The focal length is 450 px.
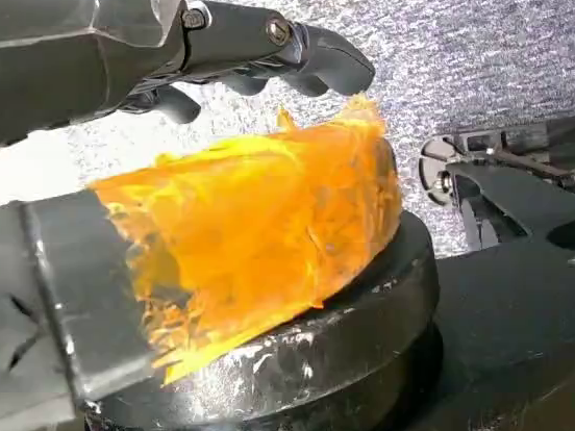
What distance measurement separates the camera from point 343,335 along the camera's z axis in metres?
0.091

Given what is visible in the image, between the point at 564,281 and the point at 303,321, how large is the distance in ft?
0.397

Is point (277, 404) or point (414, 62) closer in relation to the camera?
point (277, 404)

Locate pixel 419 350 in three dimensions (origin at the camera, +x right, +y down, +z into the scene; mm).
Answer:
(33, 34, 115)

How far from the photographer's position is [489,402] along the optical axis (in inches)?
4.35

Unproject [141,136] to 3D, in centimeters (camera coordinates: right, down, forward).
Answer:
(-27.4, -14.7, 81.5)

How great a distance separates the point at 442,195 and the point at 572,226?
0.344 metres

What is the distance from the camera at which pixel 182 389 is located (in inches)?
3.41

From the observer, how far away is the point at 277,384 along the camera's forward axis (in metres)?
0.087

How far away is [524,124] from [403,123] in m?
0.135

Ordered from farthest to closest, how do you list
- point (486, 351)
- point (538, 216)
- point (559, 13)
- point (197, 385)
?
point (559, 13) > point (538, 216) > point (486, 351) > point (197, 385)

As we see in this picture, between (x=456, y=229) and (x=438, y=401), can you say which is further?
(x=456, y=229)

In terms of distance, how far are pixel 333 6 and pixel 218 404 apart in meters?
0.583

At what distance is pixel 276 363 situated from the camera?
0.284 ft

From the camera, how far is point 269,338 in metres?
0.086

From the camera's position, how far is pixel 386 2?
1.778 ft

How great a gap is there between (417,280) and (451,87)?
0.484 m

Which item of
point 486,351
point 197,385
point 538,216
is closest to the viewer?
point 197,385

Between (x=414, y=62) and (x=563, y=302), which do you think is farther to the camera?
(x=414, y=62)

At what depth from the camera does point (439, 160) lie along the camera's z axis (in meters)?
0.549

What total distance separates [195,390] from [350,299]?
3.6cm

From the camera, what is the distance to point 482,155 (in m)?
0.507

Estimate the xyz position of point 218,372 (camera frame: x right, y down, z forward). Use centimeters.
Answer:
(-1.3, 3.0, 8.5)
